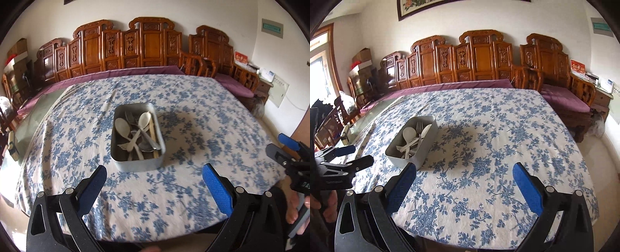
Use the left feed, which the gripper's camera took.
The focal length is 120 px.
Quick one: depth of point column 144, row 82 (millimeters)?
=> 632 millimeters
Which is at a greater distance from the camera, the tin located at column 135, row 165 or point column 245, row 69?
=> point column 245, row 69
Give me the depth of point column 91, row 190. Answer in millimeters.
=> 78 millimeters
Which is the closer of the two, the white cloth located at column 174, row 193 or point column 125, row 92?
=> the white cloth located at column 174, row 193
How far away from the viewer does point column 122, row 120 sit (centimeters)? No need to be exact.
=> 36 centimeters
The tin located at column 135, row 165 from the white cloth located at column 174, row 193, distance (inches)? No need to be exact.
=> 4 inches
